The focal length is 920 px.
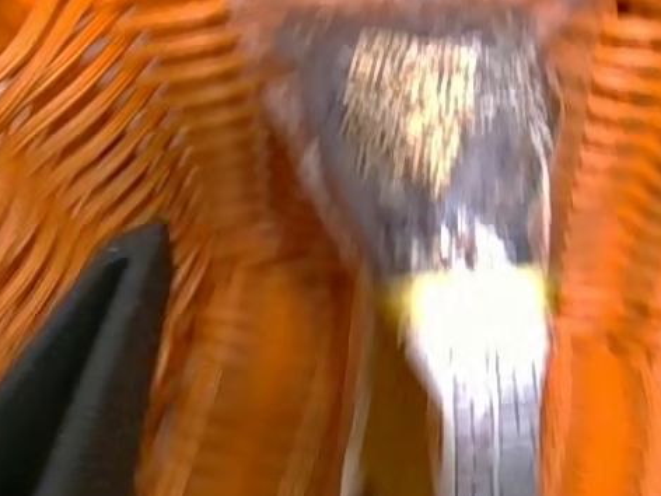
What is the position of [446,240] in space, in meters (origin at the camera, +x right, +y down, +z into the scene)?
(0.016, -0.001, 0.126)

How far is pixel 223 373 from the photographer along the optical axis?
191 millimetres

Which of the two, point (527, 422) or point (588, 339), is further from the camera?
point (588, 339)

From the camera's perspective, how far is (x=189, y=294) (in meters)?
0.192

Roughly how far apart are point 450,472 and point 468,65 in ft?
0.188

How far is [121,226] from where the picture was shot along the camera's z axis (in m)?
0.169

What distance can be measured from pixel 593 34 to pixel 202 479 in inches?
4.30

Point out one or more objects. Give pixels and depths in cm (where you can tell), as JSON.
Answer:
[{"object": "basket", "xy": [13, 126], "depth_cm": 14.0}, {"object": "clear-wrapped snack", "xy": [454, 336]}]

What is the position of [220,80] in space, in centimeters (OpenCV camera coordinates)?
(-2.0, -3.0, 16.8)

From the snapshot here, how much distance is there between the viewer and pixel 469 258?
12.6cm

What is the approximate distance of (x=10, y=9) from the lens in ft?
0.447

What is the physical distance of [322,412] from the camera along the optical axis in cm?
18.8

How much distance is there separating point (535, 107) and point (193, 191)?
0.081 m

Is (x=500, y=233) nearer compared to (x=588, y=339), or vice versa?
(x=500, y=233)

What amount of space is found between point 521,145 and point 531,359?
0.098 ft

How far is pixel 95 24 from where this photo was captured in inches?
5.86

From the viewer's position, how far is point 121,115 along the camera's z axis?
0.528ft

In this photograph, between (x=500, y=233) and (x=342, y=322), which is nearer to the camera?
(x=500, y=233)
